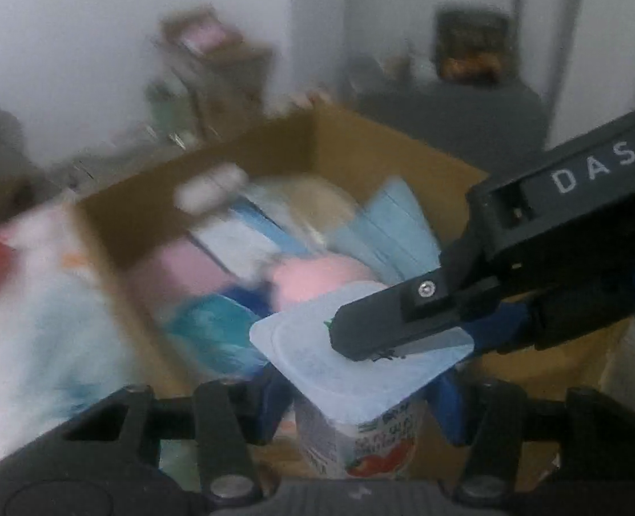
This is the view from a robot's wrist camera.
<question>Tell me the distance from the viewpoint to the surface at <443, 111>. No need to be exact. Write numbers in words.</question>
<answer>Forty inches</answer>
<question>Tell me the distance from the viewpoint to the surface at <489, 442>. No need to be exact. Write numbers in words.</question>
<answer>Three inches</answer>
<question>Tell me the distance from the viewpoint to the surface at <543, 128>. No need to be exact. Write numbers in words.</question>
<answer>Forty-three inches</answer>
